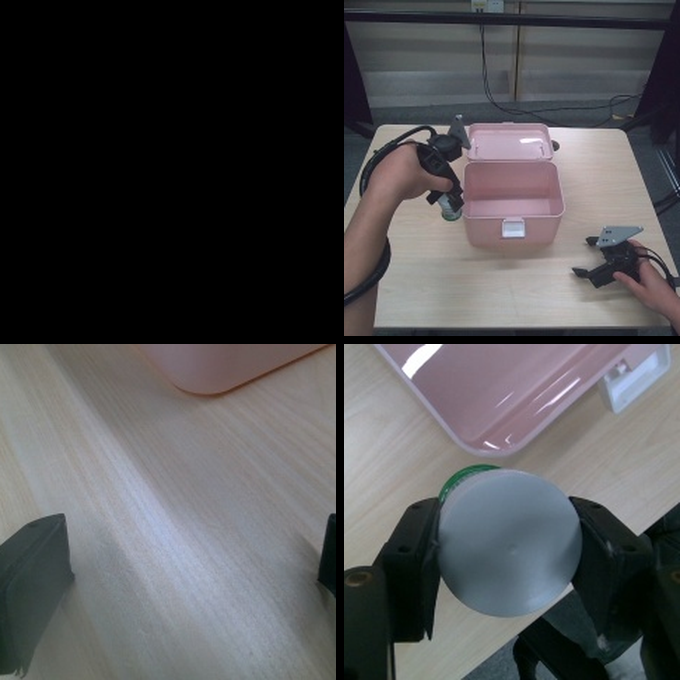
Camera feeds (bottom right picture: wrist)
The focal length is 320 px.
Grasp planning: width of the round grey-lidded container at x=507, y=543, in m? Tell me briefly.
To fit around the round grey-lidded container at x=507, y=543, the fingers should spread 0.041 m.
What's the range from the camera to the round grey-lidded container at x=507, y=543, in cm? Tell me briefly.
From the lens, the round grey-lidded container at x=507, y=543 is about 8.8 cm away.
